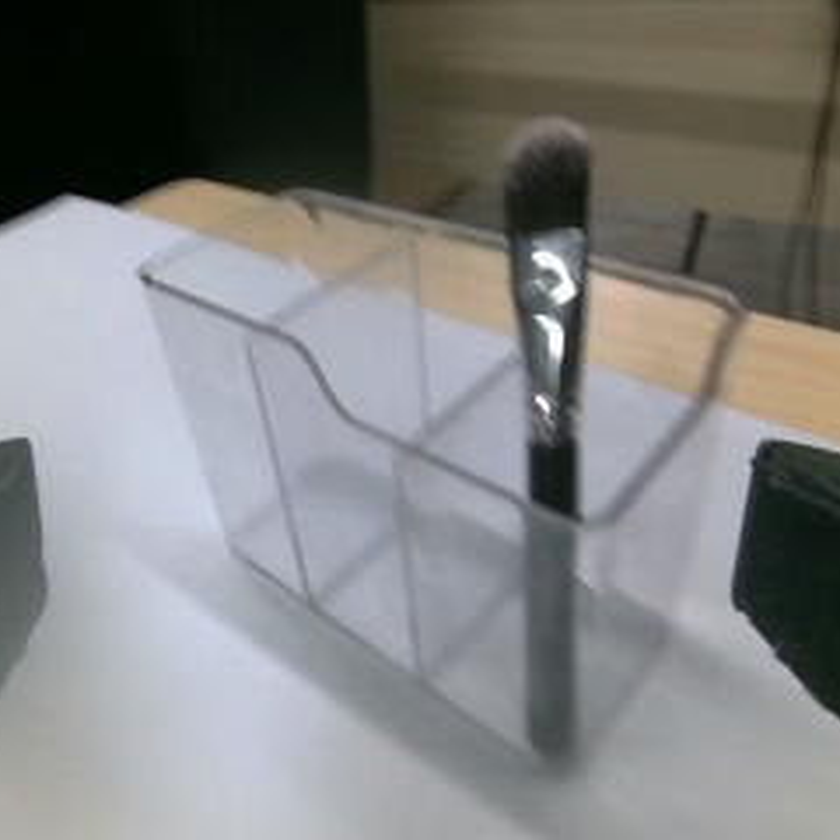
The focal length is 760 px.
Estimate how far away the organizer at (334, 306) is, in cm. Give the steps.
Actual size ≈ 11.2 cm
Edges: (361, 639), (458, 227)
Apparent size = √((458 - 361)² + (639 - 227)²) = 423 px
Distance = focal length · actual size / apparent size = 760 · 11.2 / 423 = 20.1 cm
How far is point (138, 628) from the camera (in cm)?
22.9
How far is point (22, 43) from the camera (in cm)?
79.4
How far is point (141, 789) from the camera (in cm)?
18.8
